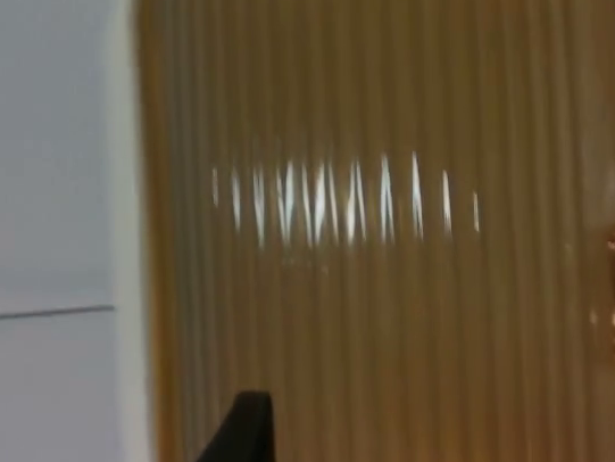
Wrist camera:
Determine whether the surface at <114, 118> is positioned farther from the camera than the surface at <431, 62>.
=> Yes
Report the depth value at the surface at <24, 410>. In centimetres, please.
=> Around 50.6cm
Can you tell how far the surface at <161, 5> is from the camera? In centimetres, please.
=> Around 26.9cm
